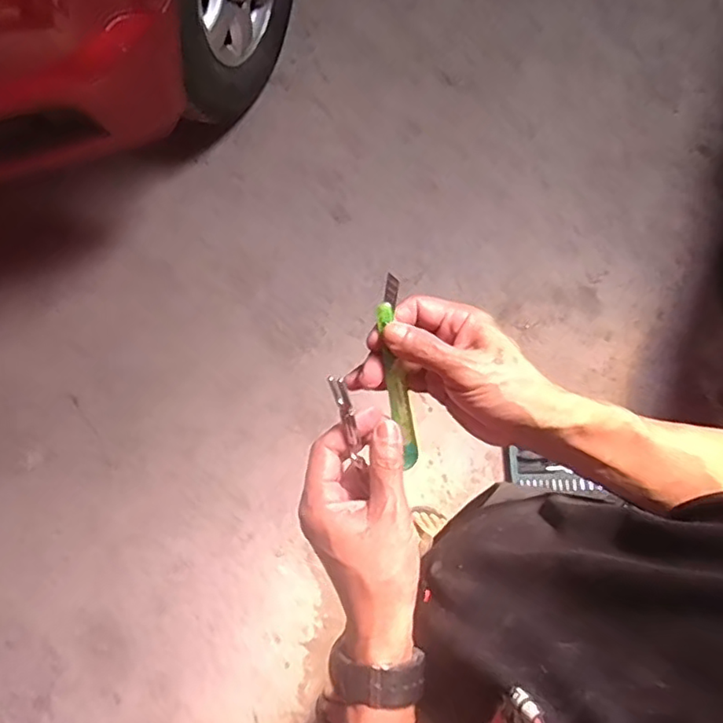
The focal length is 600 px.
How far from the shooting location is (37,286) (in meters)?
1.572

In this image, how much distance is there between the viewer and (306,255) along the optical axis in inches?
63.05

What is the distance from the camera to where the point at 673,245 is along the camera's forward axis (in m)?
1.633

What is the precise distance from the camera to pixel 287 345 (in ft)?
4.924

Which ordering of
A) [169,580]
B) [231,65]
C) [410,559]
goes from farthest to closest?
[231,65]
[169,580]
[410,559]

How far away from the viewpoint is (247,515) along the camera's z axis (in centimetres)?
139.3

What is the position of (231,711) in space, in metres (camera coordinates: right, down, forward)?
(-0.270, 0.726, 1.253)

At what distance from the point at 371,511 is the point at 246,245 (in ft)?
4.359

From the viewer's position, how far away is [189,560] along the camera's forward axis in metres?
1.365

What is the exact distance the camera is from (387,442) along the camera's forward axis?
40.2cm

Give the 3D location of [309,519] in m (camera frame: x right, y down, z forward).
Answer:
(-0.034, 0.102, 0.391)

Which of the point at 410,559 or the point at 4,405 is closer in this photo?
the point at 410,559

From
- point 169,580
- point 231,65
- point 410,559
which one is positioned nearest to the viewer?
point 410,559

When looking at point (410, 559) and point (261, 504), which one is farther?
point (261, 504)

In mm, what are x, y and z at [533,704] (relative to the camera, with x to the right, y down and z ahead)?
(79, 156, 275)

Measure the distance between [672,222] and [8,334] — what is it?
1775 mm

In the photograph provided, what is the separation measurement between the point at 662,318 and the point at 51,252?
5.218 ft

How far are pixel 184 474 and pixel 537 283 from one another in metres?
1.012

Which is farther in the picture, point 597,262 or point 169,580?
point 597,262

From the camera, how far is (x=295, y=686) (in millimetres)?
1267

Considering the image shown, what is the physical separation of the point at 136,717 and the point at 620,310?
1.464 m

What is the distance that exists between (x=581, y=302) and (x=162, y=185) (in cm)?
116.5

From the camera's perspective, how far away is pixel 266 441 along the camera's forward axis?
1402mm
